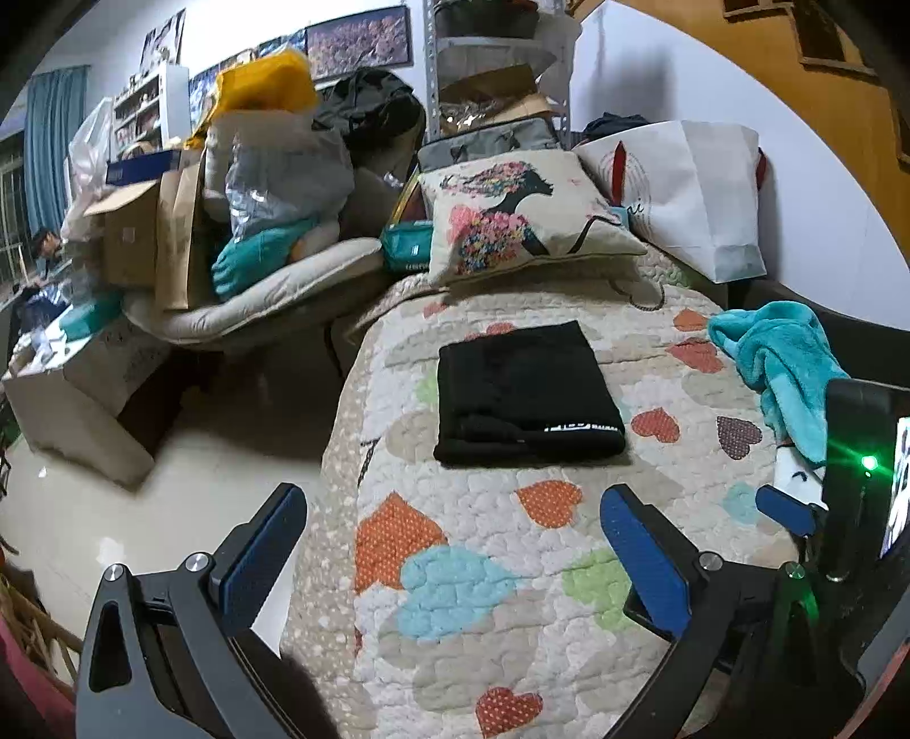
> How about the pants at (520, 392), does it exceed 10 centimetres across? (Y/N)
Y.
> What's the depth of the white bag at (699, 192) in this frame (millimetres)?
456 millimetres.
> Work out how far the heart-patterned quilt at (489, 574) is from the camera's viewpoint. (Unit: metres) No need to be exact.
0.25 metres.
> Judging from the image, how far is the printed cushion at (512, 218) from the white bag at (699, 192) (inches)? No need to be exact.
15 inches.
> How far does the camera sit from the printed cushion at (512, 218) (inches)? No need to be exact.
20 inches.
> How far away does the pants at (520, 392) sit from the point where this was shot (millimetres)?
346 millimetres.
